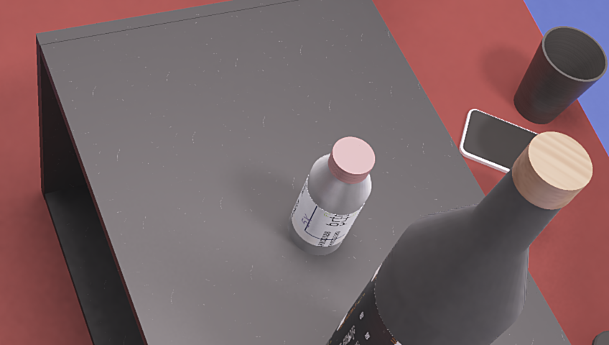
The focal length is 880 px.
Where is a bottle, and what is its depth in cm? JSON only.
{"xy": [468, 258], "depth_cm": 43.1}
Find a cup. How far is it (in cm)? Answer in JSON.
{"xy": [551, 84], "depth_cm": 107.5}
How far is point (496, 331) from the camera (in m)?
0.459
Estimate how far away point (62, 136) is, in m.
0.843
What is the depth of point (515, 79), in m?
1.184
